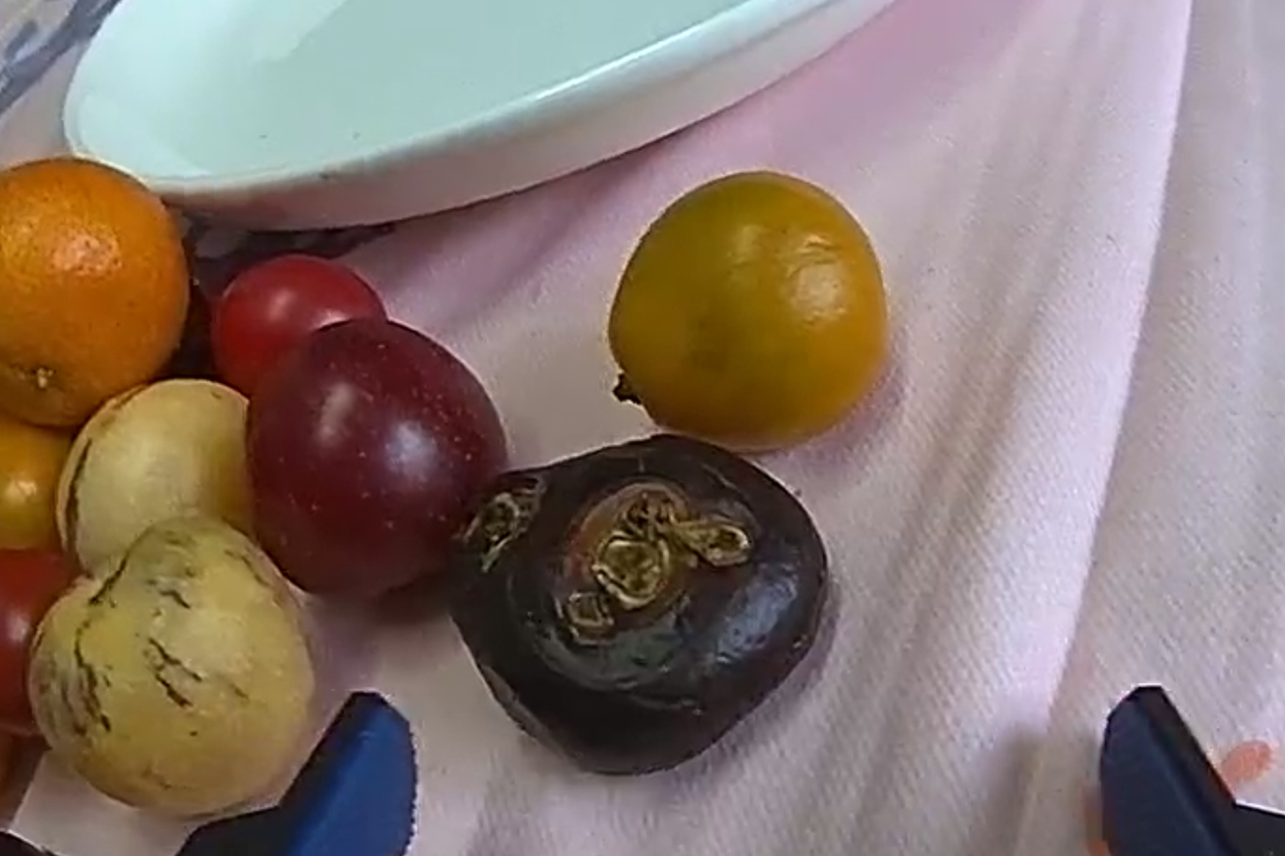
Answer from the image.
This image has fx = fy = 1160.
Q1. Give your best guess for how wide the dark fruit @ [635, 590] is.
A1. 43 mm or so.

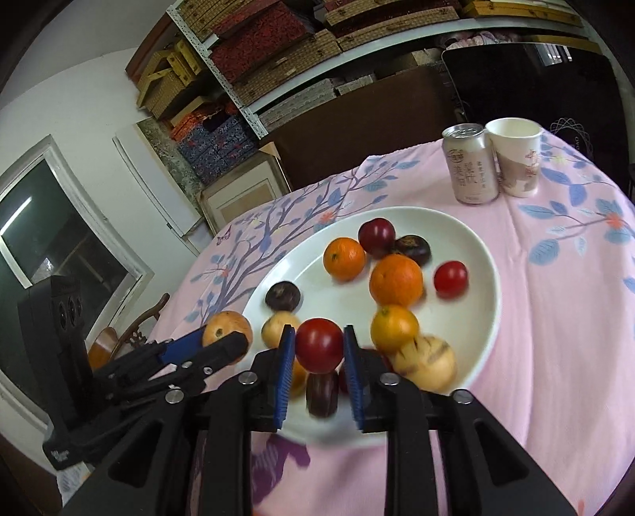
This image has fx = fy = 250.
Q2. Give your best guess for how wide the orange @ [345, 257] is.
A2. 43 mm or so.

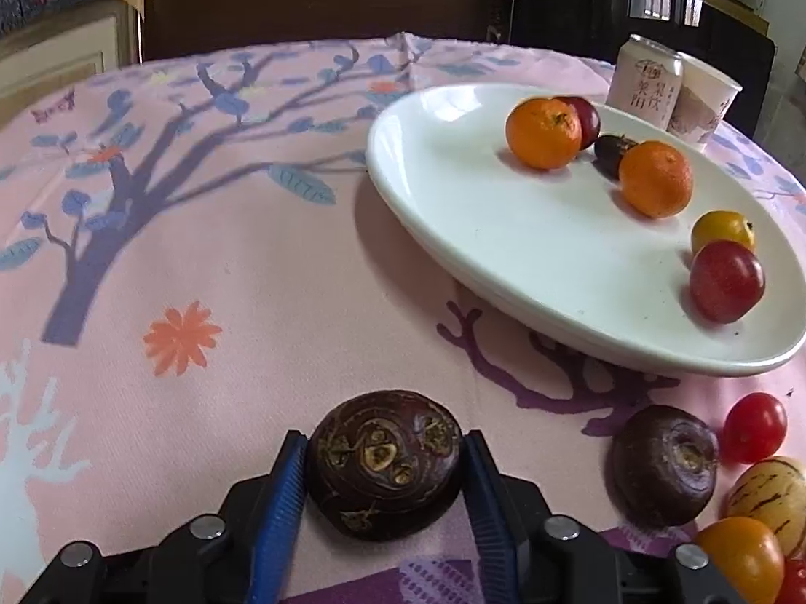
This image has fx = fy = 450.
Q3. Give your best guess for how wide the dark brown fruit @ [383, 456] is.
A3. 37 mm or so.

